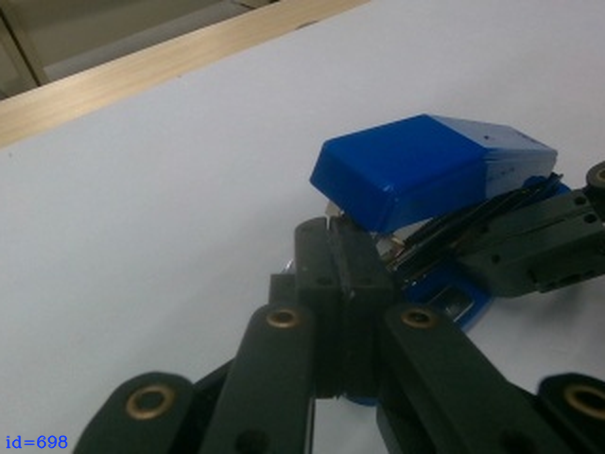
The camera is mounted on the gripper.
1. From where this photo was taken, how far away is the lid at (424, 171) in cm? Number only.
9.4
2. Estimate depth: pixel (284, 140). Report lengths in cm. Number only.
22.0
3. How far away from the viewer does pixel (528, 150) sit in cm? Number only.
13.3
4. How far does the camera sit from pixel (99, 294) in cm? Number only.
15.6
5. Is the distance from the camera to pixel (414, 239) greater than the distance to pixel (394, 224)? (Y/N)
Y.
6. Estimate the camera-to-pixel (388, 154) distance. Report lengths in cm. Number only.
9.7
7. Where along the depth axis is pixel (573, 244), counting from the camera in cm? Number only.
11.8
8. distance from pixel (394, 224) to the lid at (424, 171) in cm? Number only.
1.4
